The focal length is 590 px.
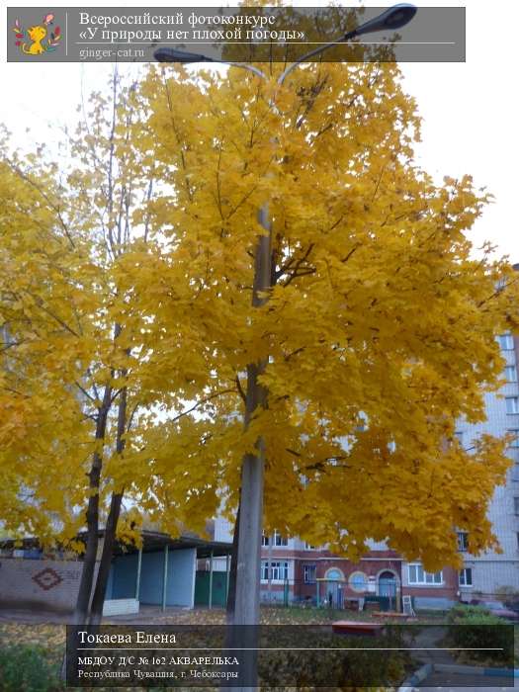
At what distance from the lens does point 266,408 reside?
5.89 meters

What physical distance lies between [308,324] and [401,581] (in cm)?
3025

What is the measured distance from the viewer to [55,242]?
24.5 ft

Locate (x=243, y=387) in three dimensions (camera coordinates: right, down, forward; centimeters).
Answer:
(-20, 52, 747)

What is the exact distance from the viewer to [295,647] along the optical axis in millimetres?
9961

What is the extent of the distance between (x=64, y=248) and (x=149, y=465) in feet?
10.2

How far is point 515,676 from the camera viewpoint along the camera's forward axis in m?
11.1

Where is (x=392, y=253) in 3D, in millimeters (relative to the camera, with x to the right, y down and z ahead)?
(1135, -786, 5000)

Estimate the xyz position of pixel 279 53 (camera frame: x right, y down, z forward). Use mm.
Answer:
(233, -3438, 6918)

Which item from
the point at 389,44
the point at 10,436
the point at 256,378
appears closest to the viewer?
the point at 10,436

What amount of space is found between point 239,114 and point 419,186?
2267 mm

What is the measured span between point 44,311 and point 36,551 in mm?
17313

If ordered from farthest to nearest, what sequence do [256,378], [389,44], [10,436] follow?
[389,44]
[256,378]
[10,436]

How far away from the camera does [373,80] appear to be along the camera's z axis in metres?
7.25

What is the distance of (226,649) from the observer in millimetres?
5586

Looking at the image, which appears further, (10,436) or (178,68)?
(178,68)

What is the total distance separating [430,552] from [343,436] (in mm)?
1585

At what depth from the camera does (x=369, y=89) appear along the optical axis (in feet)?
23.5

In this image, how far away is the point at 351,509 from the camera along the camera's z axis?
19.7 ft

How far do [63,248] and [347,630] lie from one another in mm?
8829

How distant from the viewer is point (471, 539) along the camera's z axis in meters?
6.15

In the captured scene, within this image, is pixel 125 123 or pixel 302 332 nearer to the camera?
pixel 302 332

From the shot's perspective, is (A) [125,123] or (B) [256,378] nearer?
(B) [256,378]
